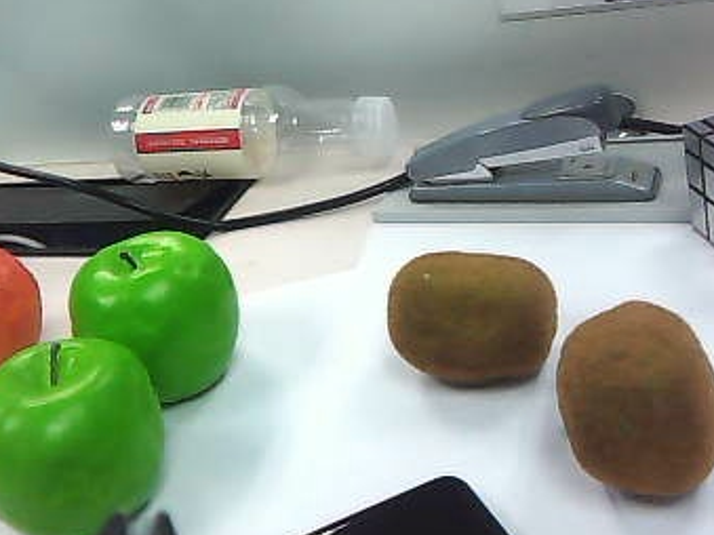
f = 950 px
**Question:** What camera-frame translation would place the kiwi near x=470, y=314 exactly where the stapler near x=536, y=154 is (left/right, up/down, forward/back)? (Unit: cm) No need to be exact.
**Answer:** right 7 cm, then up 6 cm, then forward 14 cm

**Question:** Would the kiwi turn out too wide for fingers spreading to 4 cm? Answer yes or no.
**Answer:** yes

